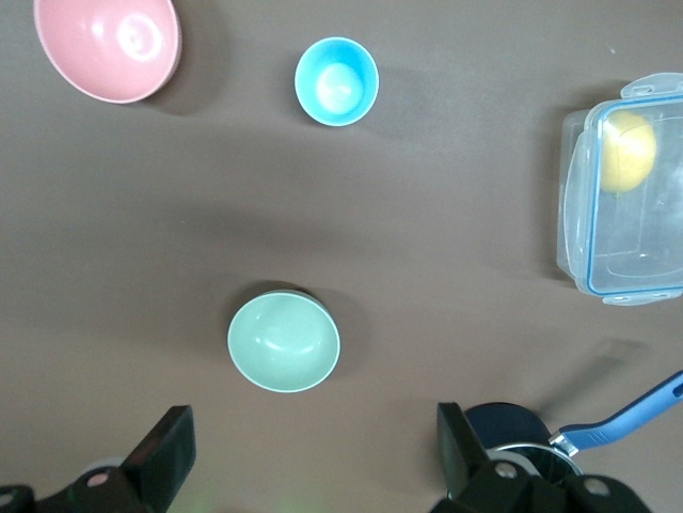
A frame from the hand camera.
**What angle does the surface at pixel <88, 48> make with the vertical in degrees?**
57

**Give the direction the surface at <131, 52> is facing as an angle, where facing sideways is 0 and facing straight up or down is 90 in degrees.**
87

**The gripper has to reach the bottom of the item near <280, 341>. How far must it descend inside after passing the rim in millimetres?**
39

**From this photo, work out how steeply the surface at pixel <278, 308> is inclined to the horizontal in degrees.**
7

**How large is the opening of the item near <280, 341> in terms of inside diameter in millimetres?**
128

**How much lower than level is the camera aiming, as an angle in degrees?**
72

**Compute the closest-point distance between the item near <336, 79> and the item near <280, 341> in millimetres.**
189

